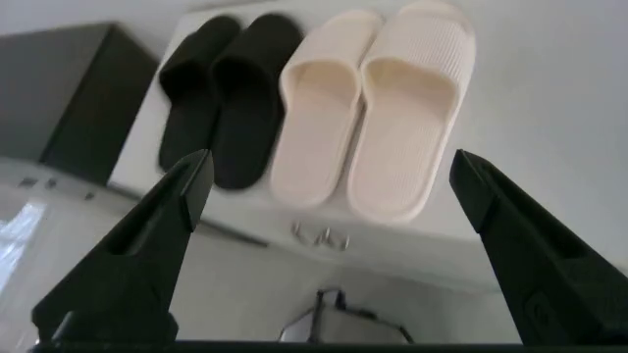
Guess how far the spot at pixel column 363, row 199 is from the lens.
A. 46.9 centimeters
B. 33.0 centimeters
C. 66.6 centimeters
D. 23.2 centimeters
B
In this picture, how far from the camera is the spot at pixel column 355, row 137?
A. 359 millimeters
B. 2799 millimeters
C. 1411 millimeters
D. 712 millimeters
A
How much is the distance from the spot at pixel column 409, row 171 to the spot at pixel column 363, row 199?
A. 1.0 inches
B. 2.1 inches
B
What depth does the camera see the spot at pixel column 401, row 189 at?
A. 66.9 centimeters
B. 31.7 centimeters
B
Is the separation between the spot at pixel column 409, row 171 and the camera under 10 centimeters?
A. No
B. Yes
A
